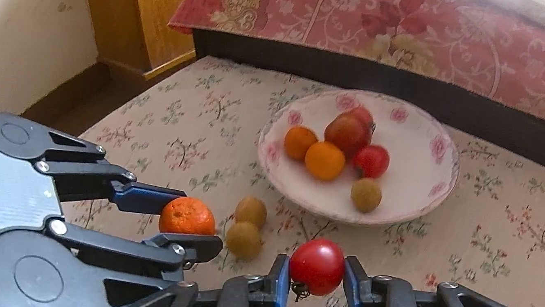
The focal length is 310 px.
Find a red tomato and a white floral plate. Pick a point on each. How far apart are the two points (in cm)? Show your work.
Red tomato: at (317, 261), depth ≈ 13.2 cm
White floral plate: at (420, 176), depth ≈ 27.0 cm
Difference in the image plane ≈ 10.6 cm
Depth difference = 27.0 - 13.2 = 13.8 cm
Total distance = sqrt(difference in the image plane^2 + depth difference^2) = sqrt(10.6^2 + 13.8^2) = 17.4 cm
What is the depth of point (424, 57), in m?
0.313
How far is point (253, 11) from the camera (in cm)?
39.3
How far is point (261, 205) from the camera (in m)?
0.238
